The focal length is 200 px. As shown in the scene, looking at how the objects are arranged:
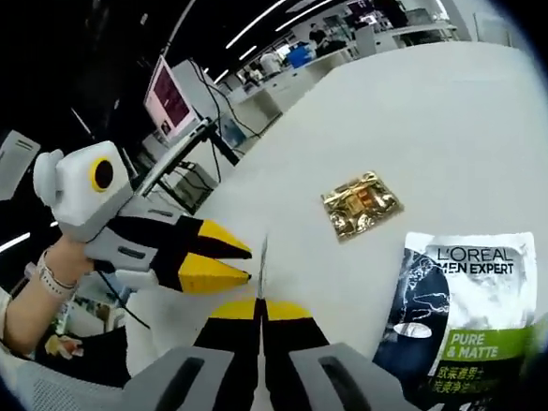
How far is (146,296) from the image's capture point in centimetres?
28.8

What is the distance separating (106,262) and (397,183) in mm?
254

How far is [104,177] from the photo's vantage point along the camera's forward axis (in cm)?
10.9

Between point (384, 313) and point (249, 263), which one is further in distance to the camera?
point (249, 263)

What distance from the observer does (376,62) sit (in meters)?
0.495

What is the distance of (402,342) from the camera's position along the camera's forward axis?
2.92 inches

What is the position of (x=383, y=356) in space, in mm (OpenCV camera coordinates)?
(64, 84, 75)

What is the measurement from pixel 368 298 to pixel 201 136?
1.791ft

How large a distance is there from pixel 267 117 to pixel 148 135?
3.247 metres

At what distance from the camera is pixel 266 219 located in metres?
0.242

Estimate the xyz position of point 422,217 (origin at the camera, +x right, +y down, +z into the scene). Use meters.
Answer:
(0.114, 0.008, 0.122)

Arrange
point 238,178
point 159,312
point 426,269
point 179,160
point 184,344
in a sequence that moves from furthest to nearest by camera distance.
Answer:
point 179,160 → point 238,178 → point 159,312 → point 184,344 → point 426,269

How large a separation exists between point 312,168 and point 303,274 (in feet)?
0.496

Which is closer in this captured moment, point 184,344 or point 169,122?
point 184,344

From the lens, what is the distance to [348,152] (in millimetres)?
239

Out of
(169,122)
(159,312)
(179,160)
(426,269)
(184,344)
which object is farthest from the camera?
(169,122)

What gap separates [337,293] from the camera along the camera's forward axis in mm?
126

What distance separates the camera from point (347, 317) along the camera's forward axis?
4.30 inches

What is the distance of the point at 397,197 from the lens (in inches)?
5.88

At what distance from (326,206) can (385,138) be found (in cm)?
12.4

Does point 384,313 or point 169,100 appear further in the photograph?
point 169,100

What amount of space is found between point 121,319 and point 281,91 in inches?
113.23

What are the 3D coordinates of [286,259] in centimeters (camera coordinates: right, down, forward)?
(1.2, 5.0, 17.9)
